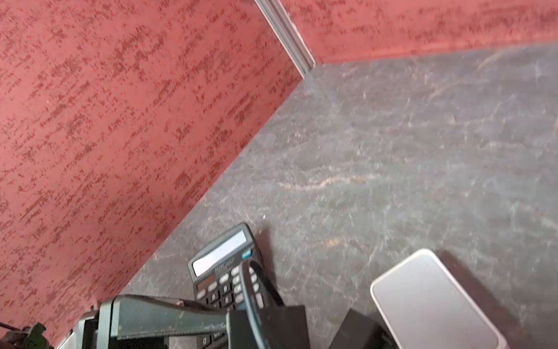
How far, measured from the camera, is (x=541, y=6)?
445 mm

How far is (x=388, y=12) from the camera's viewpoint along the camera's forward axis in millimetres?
614

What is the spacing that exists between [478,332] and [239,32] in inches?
28.50

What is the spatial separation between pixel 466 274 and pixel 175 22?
68.1cm

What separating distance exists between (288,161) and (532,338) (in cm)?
43.4

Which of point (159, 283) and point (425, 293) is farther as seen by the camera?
point (159, 283)

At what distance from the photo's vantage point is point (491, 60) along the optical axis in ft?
1.585

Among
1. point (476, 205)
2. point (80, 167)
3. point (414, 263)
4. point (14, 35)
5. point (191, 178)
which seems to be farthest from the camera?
point (191, 178)

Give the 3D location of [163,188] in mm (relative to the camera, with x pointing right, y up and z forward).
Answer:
(-263, -30, 765)

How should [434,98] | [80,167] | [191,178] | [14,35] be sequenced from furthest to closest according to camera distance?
1. [191,178]
2. [80,167]
3. [14,35]
4. [434,98]

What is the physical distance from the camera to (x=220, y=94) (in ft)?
2.618

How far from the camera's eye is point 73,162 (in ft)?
2.171

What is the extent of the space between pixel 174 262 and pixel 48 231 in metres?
0.264

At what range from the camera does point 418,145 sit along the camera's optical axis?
0.459 meters

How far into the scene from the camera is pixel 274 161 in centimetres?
65.8

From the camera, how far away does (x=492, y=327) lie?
25.8 centimetres

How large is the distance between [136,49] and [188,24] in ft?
0.401

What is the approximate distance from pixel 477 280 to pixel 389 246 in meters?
0.094

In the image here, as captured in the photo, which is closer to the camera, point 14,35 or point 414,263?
point 414,263

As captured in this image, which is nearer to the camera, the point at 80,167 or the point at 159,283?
the point at 159,283

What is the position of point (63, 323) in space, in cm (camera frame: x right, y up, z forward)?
(-46.0, -29.7, 70.0)

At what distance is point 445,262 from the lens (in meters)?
0.335

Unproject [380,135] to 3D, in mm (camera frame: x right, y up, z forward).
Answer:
(153, 55, 518)
